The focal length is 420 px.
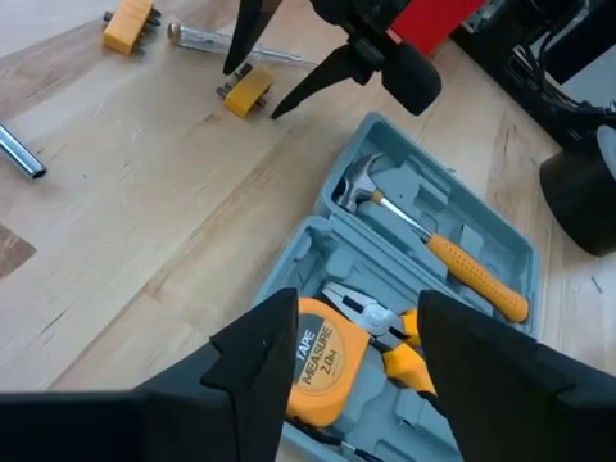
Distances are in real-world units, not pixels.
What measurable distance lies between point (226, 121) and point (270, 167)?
0.044 metres

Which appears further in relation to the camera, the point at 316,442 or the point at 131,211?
the point at 131,211

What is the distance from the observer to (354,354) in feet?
0.740

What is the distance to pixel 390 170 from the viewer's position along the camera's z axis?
0.330 m

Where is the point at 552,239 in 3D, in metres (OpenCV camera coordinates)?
(0.271, 0.009, 0.445)

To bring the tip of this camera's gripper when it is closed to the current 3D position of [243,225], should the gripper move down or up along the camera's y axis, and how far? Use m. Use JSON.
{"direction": "up", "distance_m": 0.024}

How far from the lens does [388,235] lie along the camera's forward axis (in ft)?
0.974

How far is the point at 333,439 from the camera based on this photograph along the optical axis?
208 millimetres

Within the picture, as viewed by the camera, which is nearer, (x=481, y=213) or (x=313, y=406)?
(x=313, y=406)

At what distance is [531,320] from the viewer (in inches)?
12.85

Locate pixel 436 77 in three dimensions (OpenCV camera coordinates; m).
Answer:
(0.081, -0.097, 0.258)

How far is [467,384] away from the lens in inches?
3.07

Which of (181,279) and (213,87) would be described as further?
(213,87)

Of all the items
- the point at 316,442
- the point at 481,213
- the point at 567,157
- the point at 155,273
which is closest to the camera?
the point at 316,442

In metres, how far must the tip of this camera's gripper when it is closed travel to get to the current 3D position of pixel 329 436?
0.129

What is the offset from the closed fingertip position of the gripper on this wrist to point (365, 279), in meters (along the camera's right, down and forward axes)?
(0.021, 0.011, 0.156)

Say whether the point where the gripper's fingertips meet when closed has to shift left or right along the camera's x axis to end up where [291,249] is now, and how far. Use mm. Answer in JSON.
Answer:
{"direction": "left", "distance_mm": 24}

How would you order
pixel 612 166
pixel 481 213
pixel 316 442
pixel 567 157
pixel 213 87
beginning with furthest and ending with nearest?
pixel 567 157, pixel 612 166, pixel 481 213, pixel 213 87, pixel 316 442

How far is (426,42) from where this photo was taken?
465 millimetres

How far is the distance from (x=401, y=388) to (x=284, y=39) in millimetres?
299

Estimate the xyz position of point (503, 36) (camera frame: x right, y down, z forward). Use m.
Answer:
(0.252, -0.250, 0.521)

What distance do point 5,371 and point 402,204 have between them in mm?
253

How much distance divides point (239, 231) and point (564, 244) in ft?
1.258

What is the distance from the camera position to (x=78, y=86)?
9.85 inches

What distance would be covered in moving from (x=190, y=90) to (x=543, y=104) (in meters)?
0.481

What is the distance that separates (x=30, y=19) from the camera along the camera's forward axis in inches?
10.00
